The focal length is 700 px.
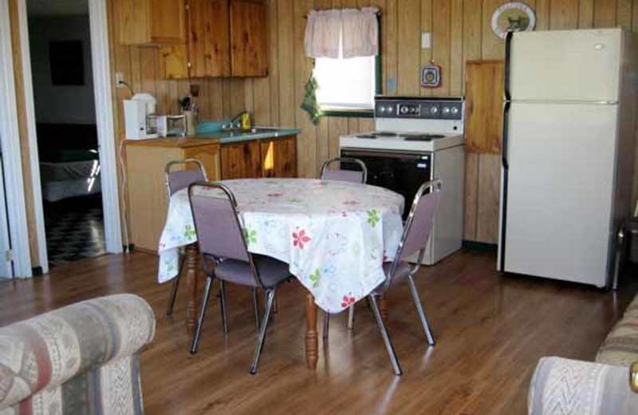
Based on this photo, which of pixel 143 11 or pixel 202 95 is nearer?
pixel 143 11

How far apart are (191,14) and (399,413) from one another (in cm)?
372

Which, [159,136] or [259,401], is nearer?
[259,401]

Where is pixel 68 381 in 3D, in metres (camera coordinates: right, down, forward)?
(-0.73, 0.51, 2.02)

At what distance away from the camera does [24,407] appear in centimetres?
187

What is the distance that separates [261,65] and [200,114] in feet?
2.33

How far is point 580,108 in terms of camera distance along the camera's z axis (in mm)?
4246

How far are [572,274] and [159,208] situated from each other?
2.98 metres

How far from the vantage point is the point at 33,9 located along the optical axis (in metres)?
8.36

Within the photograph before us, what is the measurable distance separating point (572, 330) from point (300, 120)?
3233 mm

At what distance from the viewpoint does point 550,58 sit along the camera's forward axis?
14.1 ft

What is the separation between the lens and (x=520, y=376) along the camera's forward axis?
3.21 m

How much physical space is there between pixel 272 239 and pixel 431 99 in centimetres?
270

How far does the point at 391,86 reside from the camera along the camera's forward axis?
5660 millimetres

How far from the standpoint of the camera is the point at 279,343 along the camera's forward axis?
11.9ft

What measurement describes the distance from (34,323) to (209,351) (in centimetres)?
169

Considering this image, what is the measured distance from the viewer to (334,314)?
13.2ft

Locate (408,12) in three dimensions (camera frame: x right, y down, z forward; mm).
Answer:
(703, -1529, 5453)

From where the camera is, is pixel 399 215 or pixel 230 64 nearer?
pixel 399 215

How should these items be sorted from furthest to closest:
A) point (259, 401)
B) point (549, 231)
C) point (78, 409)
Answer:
point (549, 231) → point (259, 401) → point (78, 409)

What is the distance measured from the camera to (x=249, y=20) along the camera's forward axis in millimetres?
6023

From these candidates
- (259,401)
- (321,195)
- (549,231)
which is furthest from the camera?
(549,231)

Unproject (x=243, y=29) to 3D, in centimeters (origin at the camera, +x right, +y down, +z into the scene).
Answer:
(-65, -153, 598)
